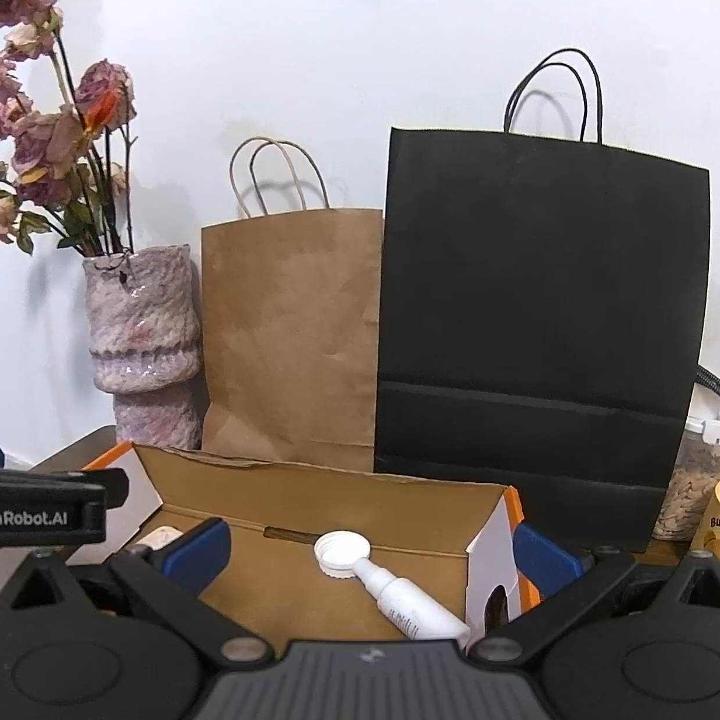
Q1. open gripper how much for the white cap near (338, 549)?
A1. 0.042 m or so.

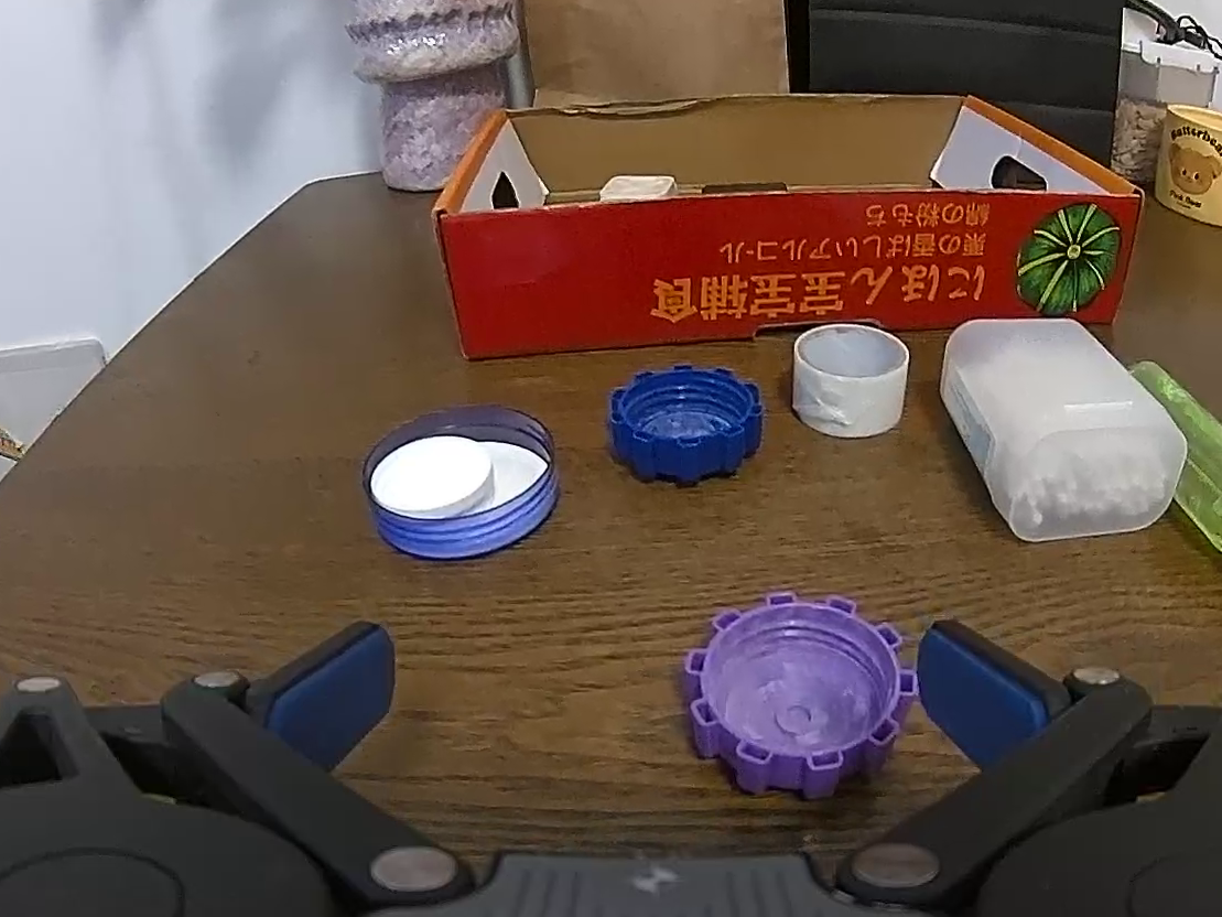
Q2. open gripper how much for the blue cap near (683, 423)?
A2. 0.053 m or so.

